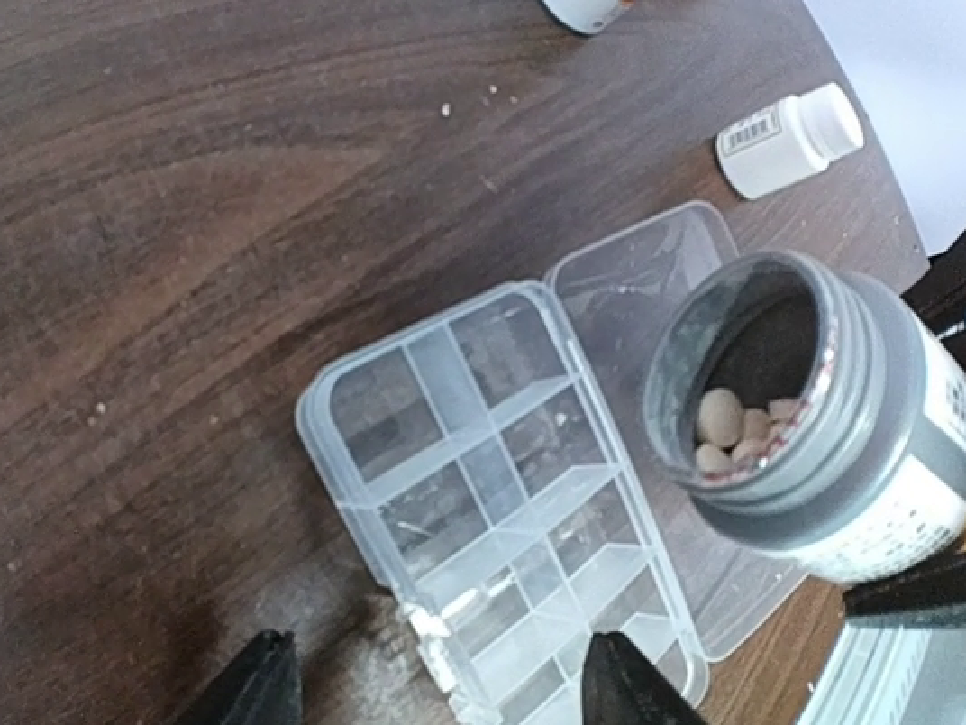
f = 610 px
Q: If the grey bottle at x=826, y=424 and the lid at x=637, y=285 were towed in a line straight toward the camera, would the grey bottle at x=826, y=424 be in front?
A: yes
Q: Suppose someone stood far beyond both objects, looking straight back toward the camera. Which would be farther from them, the grey bottle at x=826, y=424 or the lid at x=637, y=285?
A: the grey bottle
